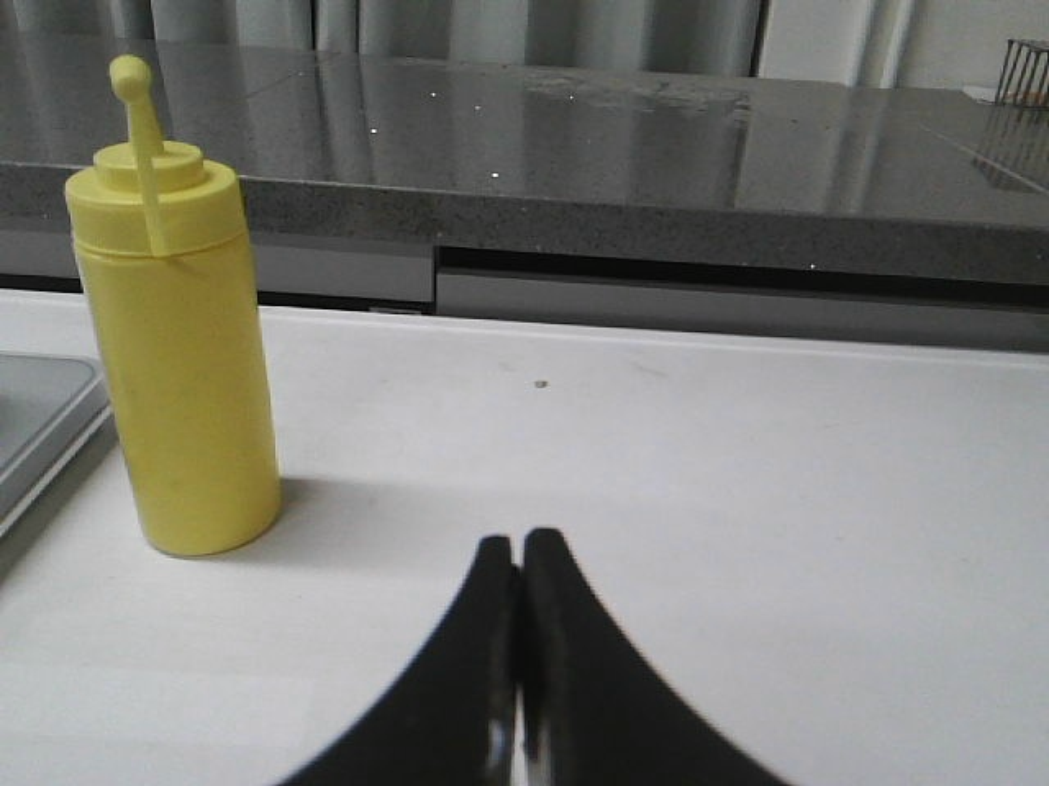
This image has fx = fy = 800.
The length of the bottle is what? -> Approximately 8.1 in.
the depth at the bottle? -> Close to 12.2 in.
